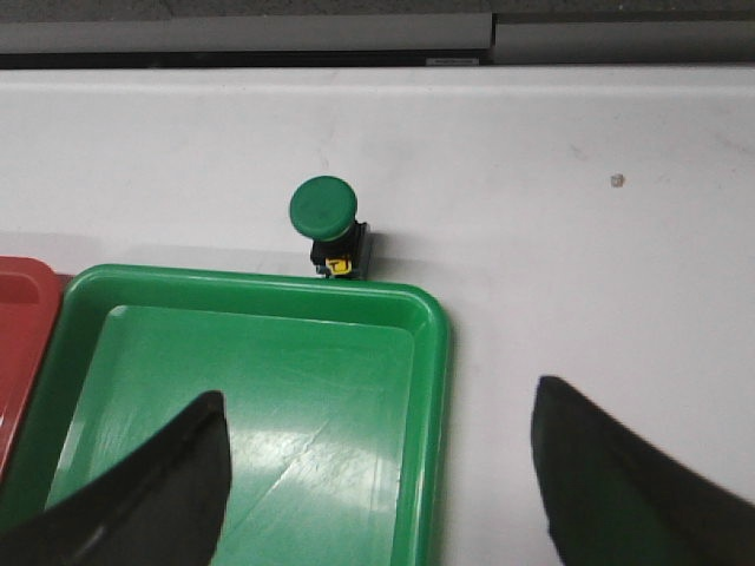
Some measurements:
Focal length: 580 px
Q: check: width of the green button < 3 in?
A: Yes.
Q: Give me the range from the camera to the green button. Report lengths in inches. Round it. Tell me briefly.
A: Approximately 12 in.
